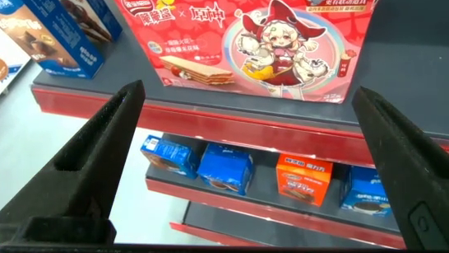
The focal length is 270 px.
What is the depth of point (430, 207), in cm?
7.6
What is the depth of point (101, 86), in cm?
38.3
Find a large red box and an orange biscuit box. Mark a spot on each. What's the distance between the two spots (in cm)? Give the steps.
Large red box: at (249, 23), depth ≈ 23.2 cm
Orange biscuit box: at (303, 173), depth ≈ 52.1 cm
Gap across the image ≈ 23.5 cm
Depth gap = 52.1 - 23.2 = 28.9 cm
Total distance = √(gap across the image² + depth gap²) = √(23.5² + 28.9²) = 37.2 cm
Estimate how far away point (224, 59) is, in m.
0.280
